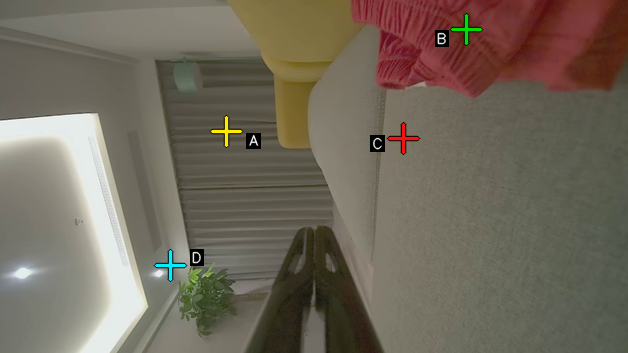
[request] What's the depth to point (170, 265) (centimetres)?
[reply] 389 cm
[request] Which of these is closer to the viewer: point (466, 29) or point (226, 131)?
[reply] point (466, 29)
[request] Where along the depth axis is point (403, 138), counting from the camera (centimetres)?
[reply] 30 cm
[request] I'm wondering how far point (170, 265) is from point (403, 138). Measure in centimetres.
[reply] 434 cm
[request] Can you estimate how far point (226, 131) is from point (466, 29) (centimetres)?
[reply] 381 cm
